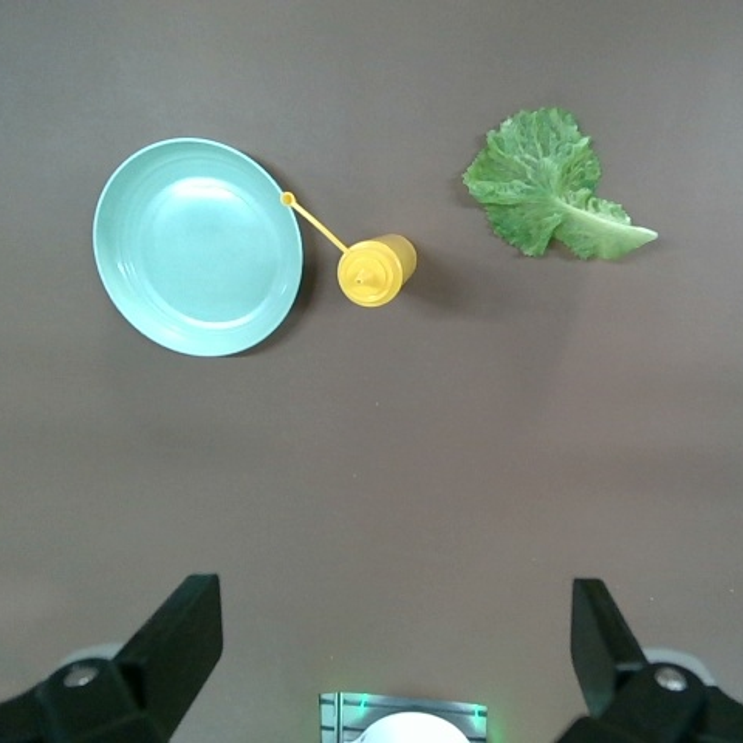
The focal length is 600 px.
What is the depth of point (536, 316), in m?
0.577
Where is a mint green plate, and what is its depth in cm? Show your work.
Location: (198, 256)
Edges: (197, 140), (197, 355)
Span in pixels = 355 - 140 = 215 px
Real span ≈ 19.8 cm
Distance from the camera = focal length × real span / span in pixels = 600 × 19.8 / 215 = 55.3 cm
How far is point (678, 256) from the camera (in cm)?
55.5
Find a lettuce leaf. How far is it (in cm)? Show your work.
Location: (536, 174)
Edges: (500, 126), (593, 257)
Span in pixels = √((593 - 500)² + (257 - 126)²) = 161 px
Real span ≈ 14.3 cm
Distance from the camera = focal length × real span / span in pixels = 600 × 14.3 / 161 = 53.3 cm
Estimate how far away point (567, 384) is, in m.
0.591
